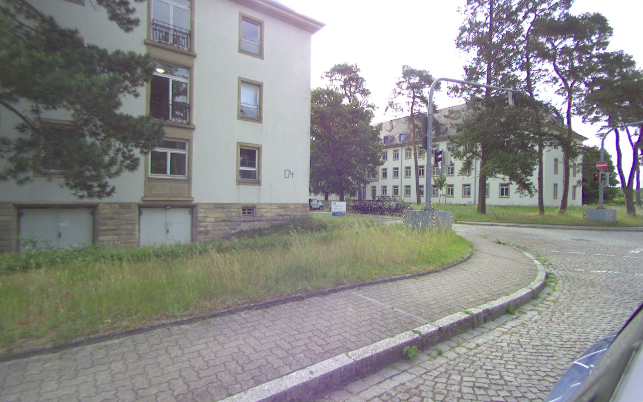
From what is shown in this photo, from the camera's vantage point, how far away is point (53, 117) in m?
13.4

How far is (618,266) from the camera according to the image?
26.2ft

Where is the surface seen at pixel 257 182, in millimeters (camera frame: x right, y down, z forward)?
(-3379, -784, 18839)

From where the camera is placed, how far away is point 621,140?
1075 inches

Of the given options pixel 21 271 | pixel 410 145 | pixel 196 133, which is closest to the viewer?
pixel 21 271

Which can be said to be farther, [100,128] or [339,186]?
[339,186]

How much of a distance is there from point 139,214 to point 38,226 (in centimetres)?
368

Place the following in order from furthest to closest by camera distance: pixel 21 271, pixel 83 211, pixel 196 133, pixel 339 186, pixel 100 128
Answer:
pixel 339 186, pixel 196 133, pixel 83 211, pixel 100 128, pixel 21 271

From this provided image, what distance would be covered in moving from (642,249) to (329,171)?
26267mm

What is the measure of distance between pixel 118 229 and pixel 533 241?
56.8 ft

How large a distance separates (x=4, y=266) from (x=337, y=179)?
3200cm

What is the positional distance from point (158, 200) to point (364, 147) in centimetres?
2216

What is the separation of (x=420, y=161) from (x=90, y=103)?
58.4 metres

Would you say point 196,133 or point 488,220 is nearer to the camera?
point 196,133

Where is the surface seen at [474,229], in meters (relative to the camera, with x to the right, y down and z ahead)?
(8.23, 1.64, 17.44)

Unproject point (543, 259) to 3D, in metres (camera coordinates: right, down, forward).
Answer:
(6.32, 1.68, 9.27)

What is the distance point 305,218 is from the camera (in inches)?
769

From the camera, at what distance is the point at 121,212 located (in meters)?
14.8

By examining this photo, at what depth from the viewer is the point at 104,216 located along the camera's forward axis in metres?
14.4

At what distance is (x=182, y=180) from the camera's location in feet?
53.7

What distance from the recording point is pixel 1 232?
12.5 m

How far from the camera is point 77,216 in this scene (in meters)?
14.2

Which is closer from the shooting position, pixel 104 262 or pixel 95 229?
pixel 104 262
